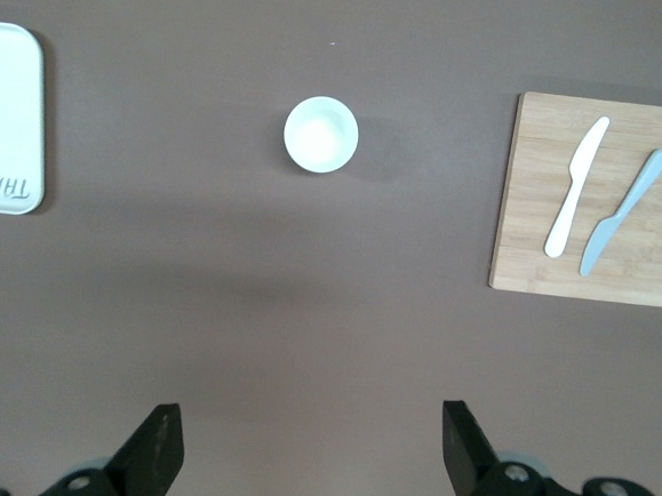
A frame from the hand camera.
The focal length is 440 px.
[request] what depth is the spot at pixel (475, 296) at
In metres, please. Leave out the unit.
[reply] 0.561
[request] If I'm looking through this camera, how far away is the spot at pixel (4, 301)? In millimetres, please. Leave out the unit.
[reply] 581
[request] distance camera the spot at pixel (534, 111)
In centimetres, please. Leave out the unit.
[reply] 50.8
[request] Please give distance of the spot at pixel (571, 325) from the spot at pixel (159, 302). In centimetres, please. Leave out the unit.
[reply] 53.4
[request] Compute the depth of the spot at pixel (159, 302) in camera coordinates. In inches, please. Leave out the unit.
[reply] 22.6
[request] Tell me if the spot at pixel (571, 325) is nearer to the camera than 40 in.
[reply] Yes.
